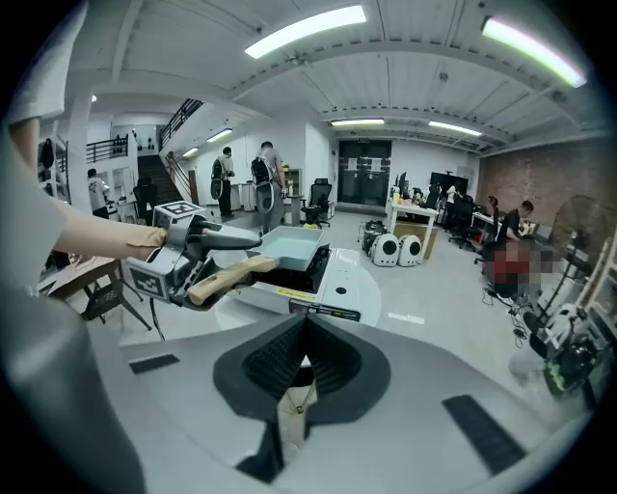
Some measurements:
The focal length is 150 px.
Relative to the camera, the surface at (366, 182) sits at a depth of 4.62 m.
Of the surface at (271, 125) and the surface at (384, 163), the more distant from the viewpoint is the surface at (384, 163).
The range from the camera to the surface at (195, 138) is 3.46 m.
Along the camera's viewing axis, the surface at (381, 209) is 4.70 m out.
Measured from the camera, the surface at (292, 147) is 2.94 m away.
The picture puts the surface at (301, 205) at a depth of 3.32 m.
